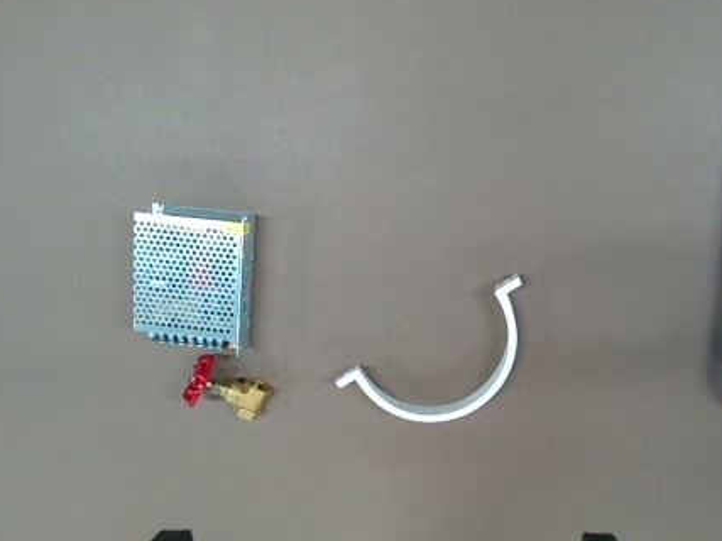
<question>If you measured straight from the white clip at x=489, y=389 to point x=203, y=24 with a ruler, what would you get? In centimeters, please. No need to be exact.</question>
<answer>42</answer>
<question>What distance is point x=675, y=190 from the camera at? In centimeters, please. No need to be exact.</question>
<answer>58</answer>
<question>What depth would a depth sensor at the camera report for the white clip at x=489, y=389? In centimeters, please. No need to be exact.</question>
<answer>61</answer>
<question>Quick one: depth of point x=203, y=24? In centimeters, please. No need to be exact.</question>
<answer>61</answer>
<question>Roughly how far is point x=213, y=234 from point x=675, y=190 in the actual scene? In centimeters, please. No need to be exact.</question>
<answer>42</answer>
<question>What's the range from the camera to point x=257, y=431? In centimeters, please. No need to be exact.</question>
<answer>66</answer>
